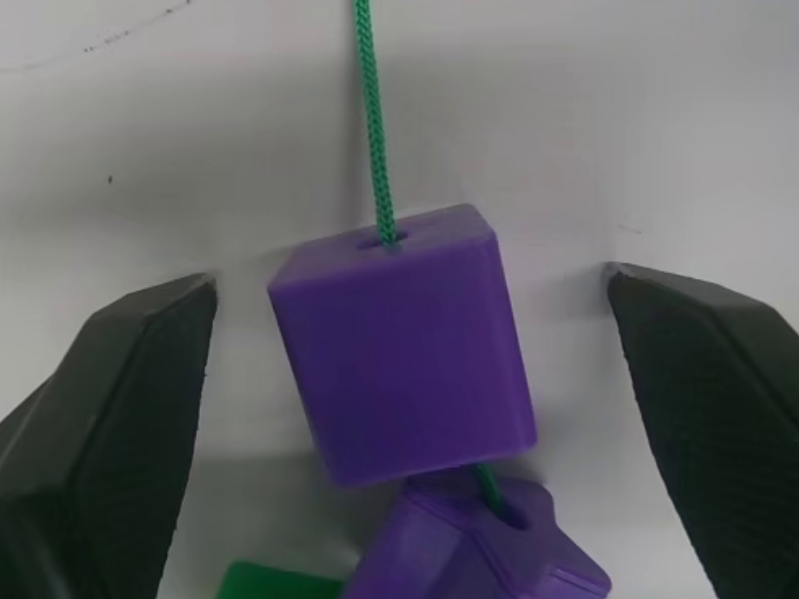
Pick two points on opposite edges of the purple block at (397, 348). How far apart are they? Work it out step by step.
Real span ≈ 2.9 cm
Opposite edges: (292, 371), (513, 324)
Span in the image = √((513 − 292)² + (371 − 324)²) = 226 px
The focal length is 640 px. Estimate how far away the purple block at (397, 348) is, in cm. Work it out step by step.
Distance from the camera = focal length × real span ÷ span in the image = 640 × 2.9 ÷ 226 = 8.2 cm
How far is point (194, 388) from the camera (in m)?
0.09
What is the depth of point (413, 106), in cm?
9.8
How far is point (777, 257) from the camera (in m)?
0.10
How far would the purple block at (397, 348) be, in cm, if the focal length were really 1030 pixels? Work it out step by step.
Distance from the camera = focal length × real span ÷ span in the image = 1030 × 2.9 ÷ 226 = 13.2 cm
